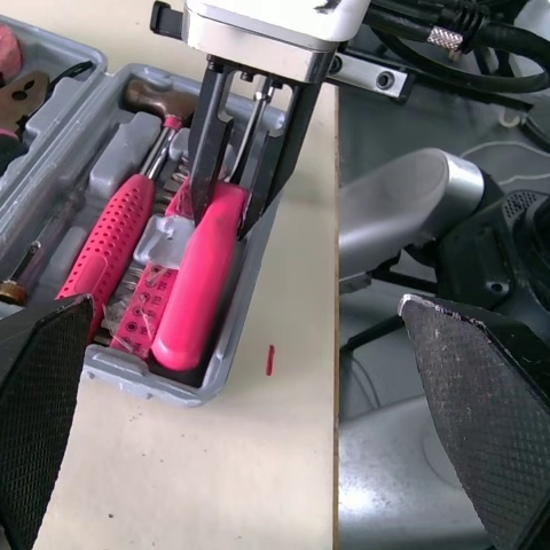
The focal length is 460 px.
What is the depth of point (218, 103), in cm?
18.6
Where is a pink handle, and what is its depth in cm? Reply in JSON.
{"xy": [181, 338], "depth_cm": 17.4}
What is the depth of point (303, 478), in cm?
18.1
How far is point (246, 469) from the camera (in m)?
0.177
